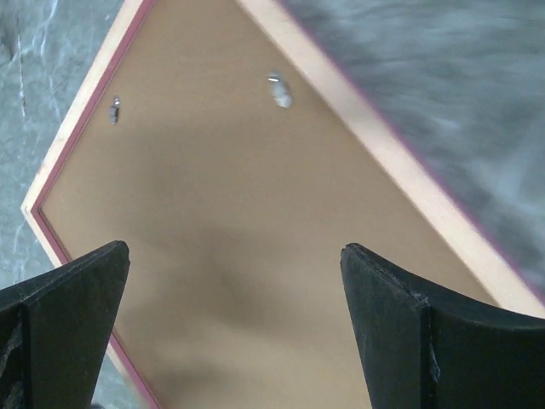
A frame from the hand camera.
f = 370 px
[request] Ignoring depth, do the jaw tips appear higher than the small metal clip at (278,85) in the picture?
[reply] no
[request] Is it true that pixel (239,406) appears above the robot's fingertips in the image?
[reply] no
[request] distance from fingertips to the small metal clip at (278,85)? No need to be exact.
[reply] 5 in
